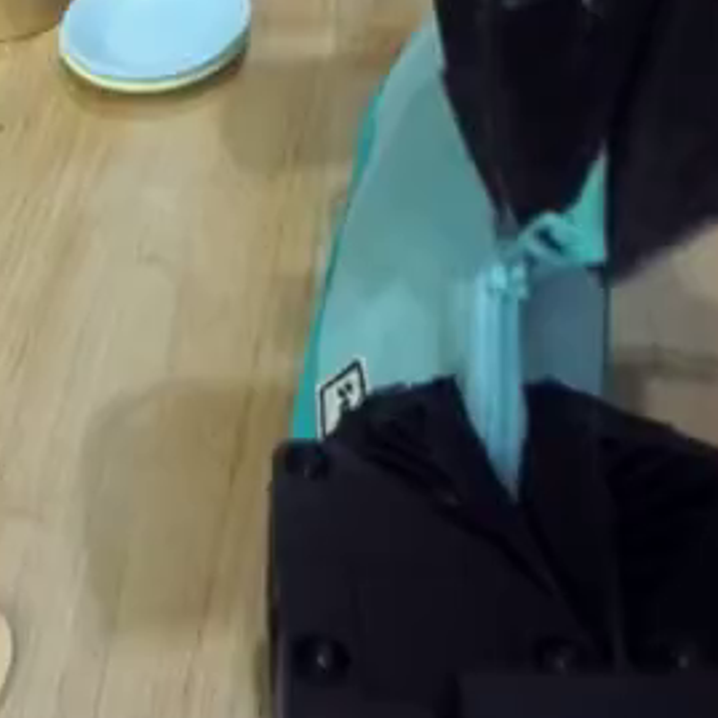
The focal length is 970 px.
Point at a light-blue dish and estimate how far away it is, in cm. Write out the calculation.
Position in the image: (158, 17)
Endpoints: (62, 21), (246, 21)
Size in pixels = 246 - 62 = 184 px
Actual size ≈ 7.7 cm
Depth = focal length * actual size / size in pixels = 970 * 7.7 / 184 = 40.6 cm
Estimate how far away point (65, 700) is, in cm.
24.8
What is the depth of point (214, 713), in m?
0.244
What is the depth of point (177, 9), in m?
0.413
